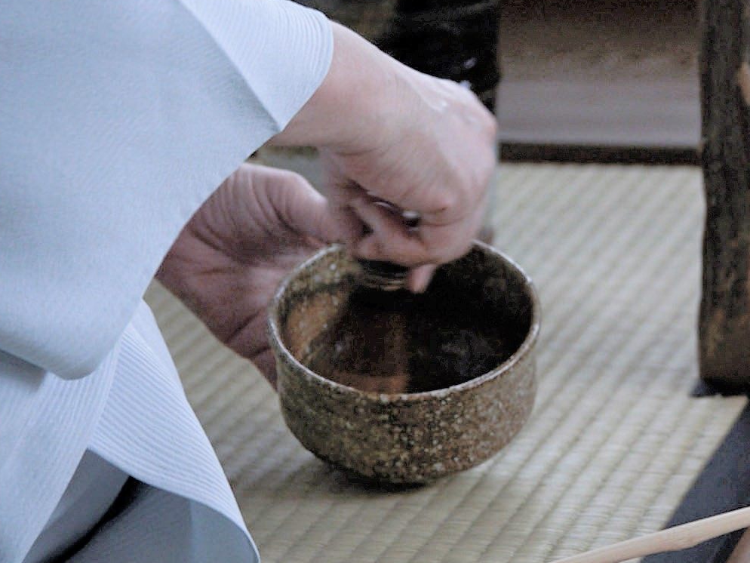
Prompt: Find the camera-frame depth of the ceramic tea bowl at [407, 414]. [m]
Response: 1.22 metres

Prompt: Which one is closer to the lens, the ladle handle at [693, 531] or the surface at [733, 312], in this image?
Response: the ladle handle at [693, 531]

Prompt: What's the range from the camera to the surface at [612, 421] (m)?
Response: 1.38 metres

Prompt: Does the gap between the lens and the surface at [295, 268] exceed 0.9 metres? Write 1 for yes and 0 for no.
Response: 1

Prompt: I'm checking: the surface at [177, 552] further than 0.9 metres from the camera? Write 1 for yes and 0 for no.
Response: 1

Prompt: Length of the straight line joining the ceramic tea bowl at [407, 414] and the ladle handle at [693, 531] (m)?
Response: 0.20 metres

